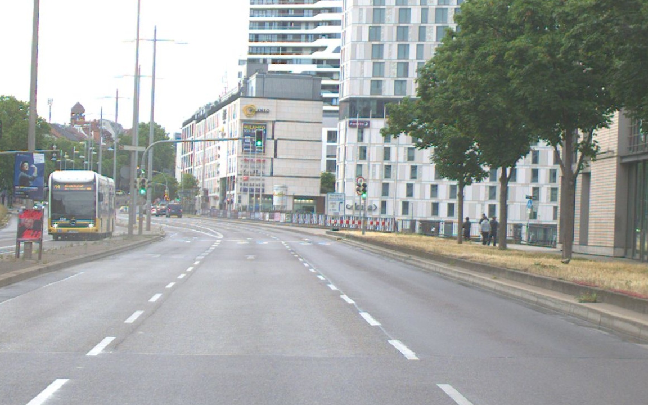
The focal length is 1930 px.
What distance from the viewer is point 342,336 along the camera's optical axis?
2391cm

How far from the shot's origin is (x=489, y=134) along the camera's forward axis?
250 ft

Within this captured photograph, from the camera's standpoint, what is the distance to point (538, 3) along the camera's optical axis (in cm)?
5581

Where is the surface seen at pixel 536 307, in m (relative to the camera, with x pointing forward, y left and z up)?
(31.50, -3.46, -1.70)

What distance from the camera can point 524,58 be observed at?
58060 millimetres

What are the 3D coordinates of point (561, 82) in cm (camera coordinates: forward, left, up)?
(5636, -690, 346)

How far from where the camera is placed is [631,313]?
1052 inches

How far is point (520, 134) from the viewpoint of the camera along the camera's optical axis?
7268 centimetres

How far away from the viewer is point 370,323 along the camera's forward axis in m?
26.7

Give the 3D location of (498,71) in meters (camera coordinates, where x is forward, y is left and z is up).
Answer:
(58.80, -5.28, 3.96)

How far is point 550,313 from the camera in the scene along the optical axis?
29.9m

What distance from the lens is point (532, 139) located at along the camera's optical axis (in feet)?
238
